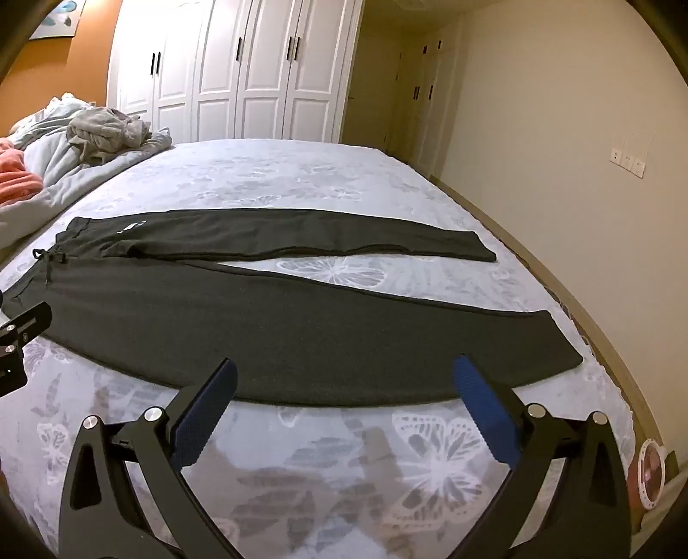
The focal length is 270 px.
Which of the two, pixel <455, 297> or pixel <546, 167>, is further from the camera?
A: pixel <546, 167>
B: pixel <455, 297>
A
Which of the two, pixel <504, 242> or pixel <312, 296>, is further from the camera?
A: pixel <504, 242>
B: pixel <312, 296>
A
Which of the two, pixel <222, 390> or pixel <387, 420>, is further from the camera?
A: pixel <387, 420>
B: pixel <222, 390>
A
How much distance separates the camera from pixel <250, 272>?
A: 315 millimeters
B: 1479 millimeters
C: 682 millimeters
A
